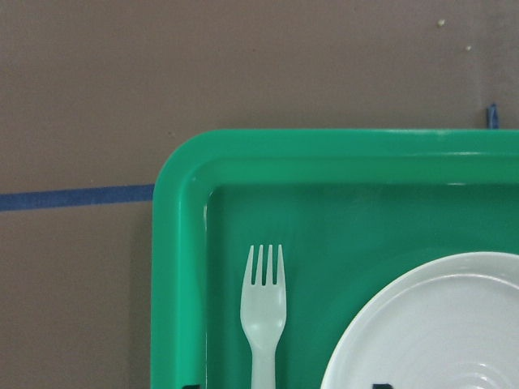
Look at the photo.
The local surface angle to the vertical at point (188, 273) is 17°.
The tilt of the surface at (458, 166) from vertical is 17°.
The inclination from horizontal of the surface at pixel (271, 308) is 6°.
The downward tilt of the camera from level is 85°.
